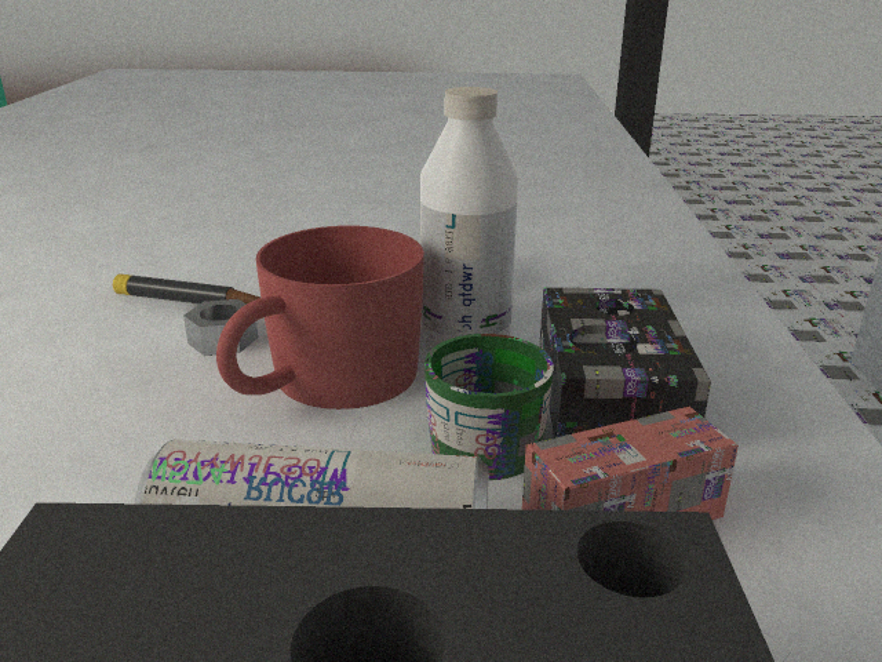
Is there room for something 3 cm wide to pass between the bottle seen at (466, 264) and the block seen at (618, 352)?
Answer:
no
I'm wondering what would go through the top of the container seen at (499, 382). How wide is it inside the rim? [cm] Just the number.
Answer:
6
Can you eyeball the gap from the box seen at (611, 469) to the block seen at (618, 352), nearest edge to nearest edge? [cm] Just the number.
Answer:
2
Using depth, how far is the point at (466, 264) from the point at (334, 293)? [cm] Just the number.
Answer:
9
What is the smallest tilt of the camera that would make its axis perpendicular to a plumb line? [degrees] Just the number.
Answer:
27
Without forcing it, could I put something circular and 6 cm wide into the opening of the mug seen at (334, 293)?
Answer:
yes
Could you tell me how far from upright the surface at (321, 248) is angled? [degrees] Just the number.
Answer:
2
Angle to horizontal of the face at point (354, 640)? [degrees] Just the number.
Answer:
90
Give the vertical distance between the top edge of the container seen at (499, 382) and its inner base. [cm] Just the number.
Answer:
5
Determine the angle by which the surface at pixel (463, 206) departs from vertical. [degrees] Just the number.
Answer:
0
